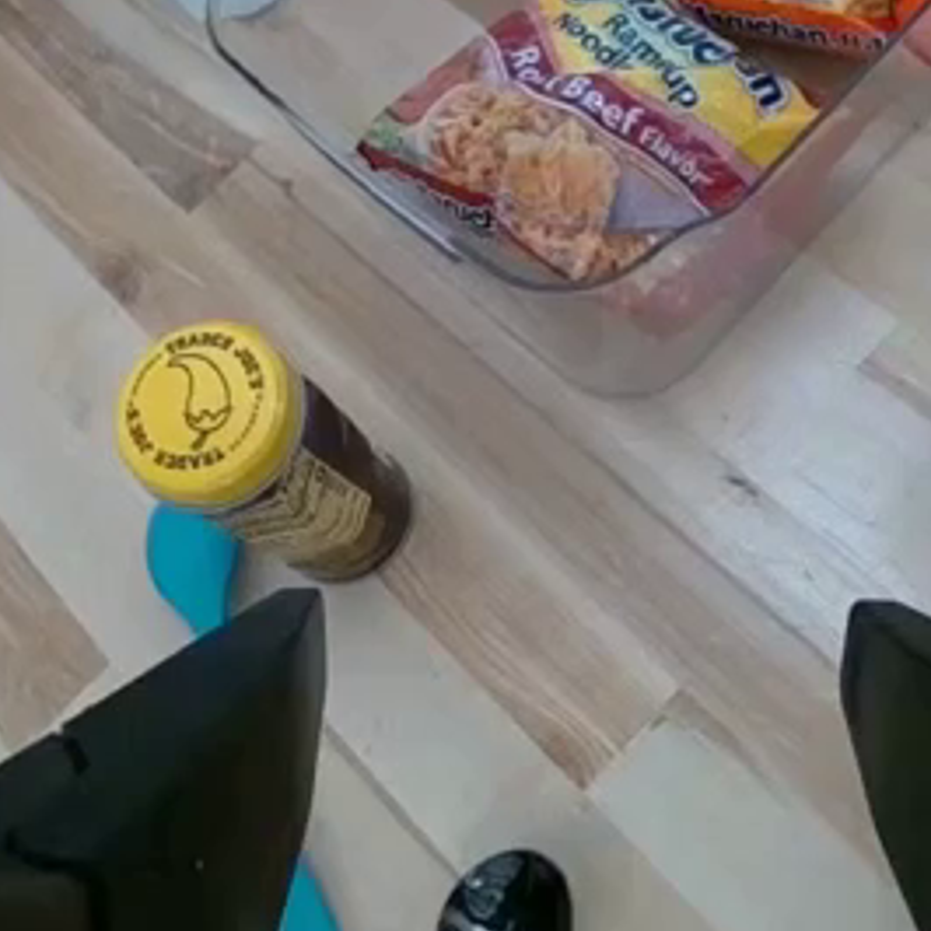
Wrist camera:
Operator: Seen from the camera, which direction should I sweep my arm to get from the black spoon at pixel 509,918 over to the seasoning jar at pixel 246,449: right or left?
Robot: left
Operator: If a flashlight at the black spoon at pixel 509,918 were aimed straight at the seasoning jar at pixel 246,449, which way across the photo would its beam point, right or left?
Robot: left
